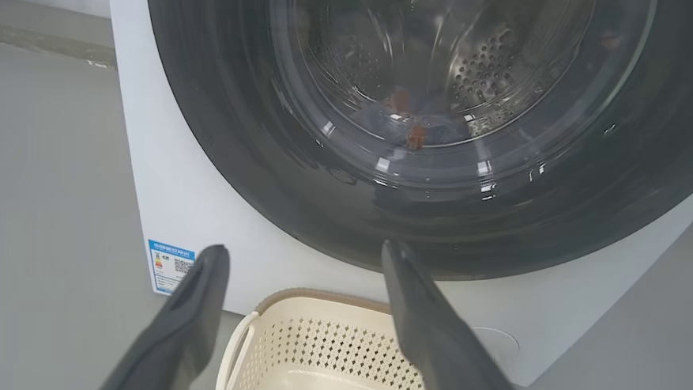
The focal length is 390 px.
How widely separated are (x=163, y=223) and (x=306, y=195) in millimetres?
218

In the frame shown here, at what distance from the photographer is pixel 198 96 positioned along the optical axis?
1.098 ft

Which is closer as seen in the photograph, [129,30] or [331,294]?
[129,30]

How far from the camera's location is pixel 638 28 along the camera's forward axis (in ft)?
0.979

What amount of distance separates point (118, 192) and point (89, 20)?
0.717 metres

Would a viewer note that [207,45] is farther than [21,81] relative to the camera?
No

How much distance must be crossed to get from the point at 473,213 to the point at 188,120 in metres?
0.287

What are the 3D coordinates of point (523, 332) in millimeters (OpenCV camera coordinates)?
(226, 177, 508)

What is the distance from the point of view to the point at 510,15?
330 millimetres

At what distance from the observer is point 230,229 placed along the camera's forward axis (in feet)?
1.521

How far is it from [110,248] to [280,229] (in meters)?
0.405

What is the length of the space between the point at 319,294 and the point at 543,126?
316 mm

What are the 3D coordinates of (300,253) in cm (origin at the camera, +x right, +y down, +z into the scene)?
(-5.7, 7.4, 47.3)

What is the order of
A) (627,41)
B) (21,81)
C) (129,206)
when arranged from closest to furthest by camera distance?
(627,41), (129,206), (21,81)

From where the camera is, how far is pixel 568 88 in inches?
13.62

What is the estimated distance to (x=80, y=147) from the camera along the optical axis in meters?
0.775

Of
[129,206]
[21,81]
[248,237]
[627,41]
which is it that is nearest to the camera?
[627,41]

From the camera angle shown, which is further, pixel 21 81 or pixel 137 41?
pixel 21 81

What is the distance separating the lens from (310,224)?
0.395m

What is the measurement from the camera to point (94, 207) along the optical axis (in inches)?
26.97

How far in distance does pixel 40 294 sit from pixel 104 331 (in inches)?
4.98

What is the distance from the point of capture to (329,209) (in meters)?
0.387

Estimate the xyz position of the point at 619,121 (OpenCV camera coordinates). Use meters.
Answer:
(0.219, -0.059, 0.317)
